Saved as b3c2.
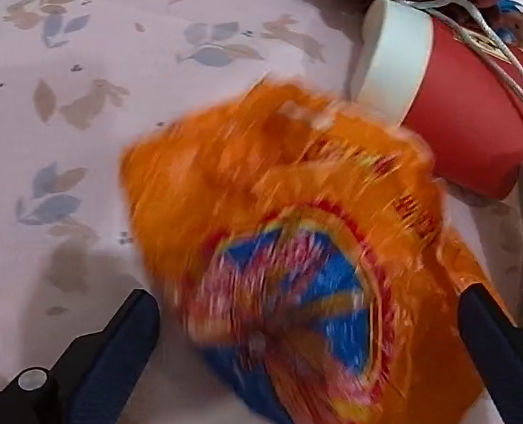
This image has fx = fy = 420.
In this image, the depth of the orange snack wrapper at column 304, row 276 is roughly 9.4 cm.
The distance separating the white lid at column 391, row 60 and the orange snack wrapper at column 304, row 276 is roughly 8.1 cm.
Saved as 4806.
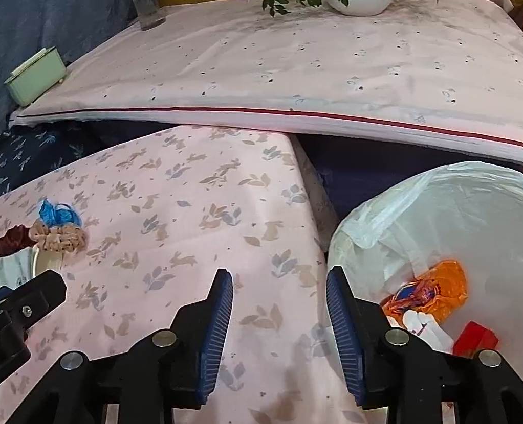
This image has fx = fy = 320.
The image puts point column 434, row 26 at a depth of 49.3 cm.
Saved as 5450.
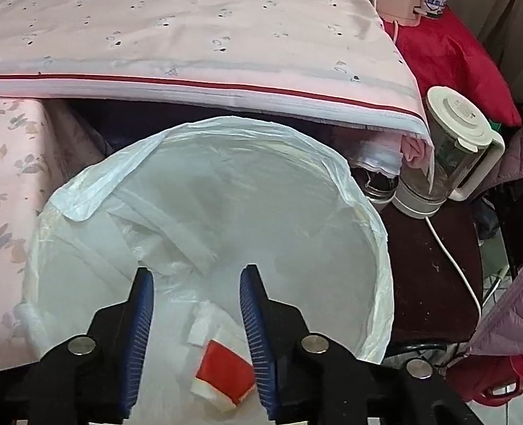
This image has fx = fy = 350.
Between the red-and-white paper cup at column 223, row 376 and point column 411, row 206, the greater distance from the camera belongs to point column 411, row 206.
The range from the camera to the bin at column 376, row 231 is 24.5 cm.
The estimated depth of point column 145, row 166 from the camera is 27.2 cm.
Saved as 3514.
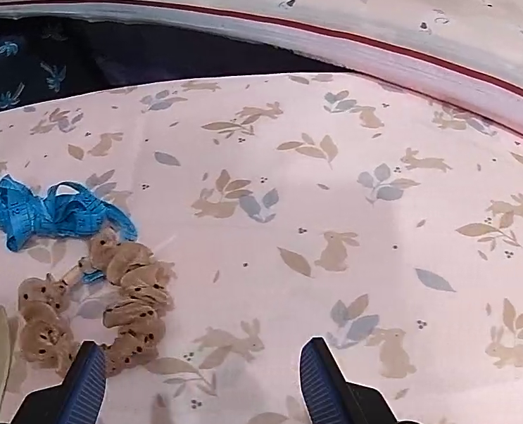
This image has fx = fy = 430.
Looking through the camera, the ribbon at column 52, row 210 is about 21.8 cm away.
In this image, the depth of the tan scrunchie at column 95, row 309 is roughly 19.6 cm.
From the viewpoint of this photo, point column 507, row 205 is 21.7 cm away.
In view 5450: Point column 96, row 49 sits 33.0 cm from the camera.
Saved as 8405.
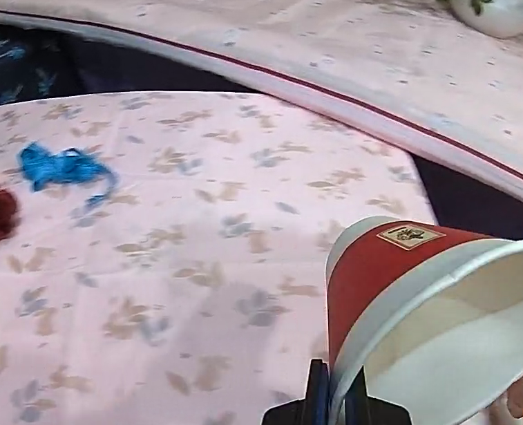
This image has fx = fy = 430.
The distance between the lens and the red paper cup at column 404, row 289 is 10.0 cm.
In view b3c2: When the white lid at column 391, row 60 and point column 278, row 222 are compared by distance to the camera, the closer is point column 278, row 222.
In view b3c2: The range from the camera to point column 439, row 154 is 13.9 cm.
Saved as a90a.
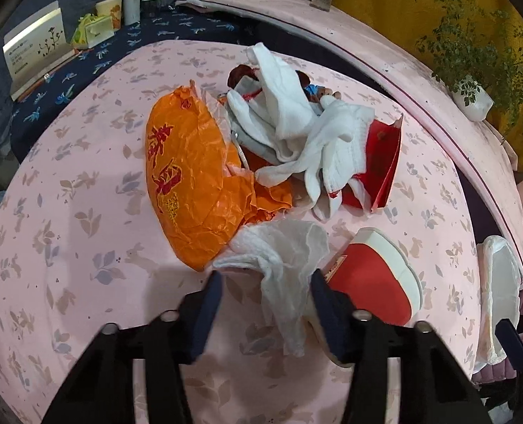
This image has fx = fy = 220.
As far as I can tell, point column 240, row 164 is 12.4 cm from the camera.
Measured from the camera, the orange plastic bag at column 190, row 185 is 11.6 cm away.
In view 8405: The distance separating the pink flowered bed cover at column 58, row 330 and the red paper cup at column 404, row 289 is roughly 24.0 cm.
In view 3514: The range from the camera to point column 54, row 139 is 28.4 cm.
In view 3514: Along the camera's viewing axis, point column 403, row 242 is 20.7 cm out.
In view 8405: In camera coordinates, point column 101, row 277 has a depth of 28.7 cm.
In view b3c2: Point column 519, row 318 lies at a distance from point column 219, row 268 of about 11.9 cm.
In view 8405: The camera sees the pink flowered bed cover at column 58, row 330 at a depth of 25.6 cm.
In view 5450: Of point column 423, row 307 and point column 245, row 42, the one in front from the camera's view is point column 245, row 42.
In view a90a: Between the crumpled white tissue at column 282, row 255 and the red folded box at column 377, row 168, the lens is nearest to the crumpled white tissue.
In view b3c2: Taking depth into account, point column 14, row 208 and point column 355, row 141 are 11.2 cm apart.
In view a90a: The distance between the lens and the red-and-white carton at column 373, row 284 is 12.2 cm.
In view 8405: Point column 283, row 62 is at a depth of 43.9 cm.
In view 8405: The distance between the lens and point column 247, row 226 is 32.5 cm.
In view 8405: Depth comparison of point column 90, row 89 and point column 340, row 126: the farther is point column 90, row 89.
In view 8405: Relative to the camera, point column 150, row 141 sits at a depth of 39.0 cm.
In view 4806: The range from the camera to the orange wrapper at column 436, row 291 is 38.1 cm.
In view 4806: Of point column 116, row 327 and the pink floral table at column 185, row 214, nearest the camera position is point column 116, row 327.
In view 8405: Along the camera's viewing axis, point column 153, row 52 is 49.7 cm out.
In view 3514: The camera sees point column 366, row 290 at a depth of 19.2 cm.
